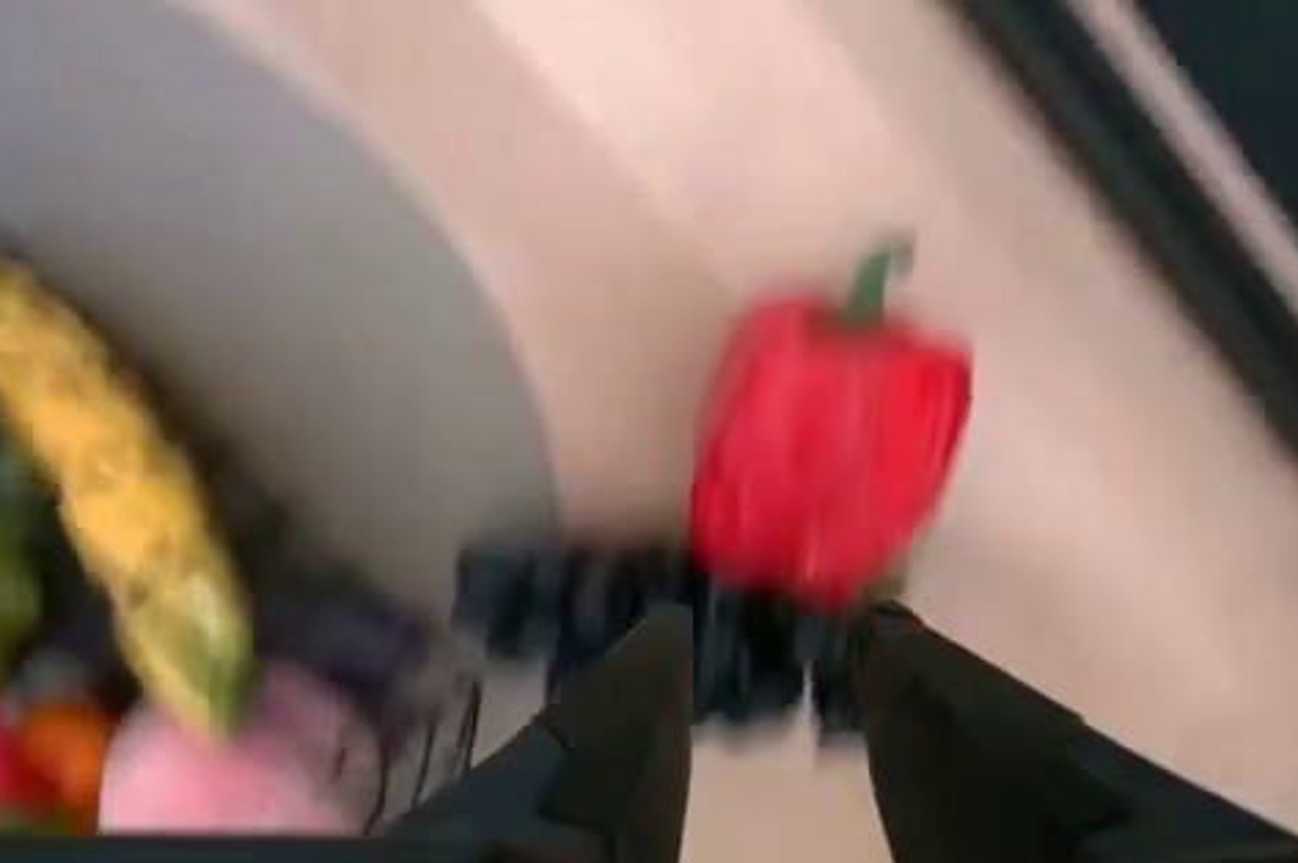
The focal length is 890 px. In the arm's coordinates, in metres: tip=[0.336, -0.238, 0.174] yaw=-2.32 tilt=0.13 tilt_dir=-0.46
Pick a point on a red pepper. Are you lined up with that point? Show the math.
Red pepper: at (837, 408)
Going straight down, the gripper lands at: (754, 449)
Gap right in the picture: about 0.021 m
Gap up in the picture: about 0.011 m
Picture right, in the arm's axes = (cos(yaw), sin(yaw)) = (cos(-2.32), sin(-2.32)) = (-0.681, -0.732)
Picture up, in the arm's axes = (-sin(yaw), cos(yaw)) = (0.732, -0.681)
Move = gap right * picture right + gap up * picture up = 0.021 * (-0.681, -0.732) + 0.011 * (0.732, -0.681) = (-0.006, -0.023) m
New position = tip + move = (0.336, -0.238) + (-0.006, -0.023) = (0.330, -0.261) m
Distance to move = sqrt((-0.006)^2 + (-0.023)^2) = 0.024 m
Lined up (within 0.02 m)? 0.024 >= 0.02, so no
